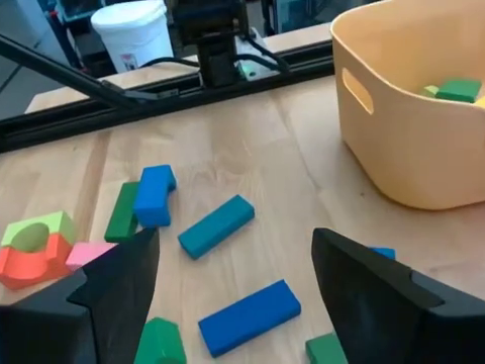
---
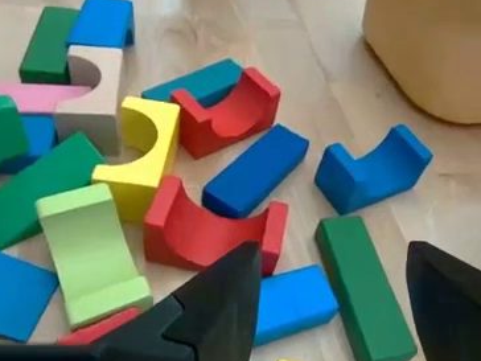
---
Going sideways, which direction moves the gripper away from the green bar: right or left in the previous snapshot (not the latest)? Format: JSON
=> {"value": "right"}
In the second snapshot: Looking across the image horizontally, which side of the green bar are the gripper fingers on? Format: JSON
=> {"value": "left"}
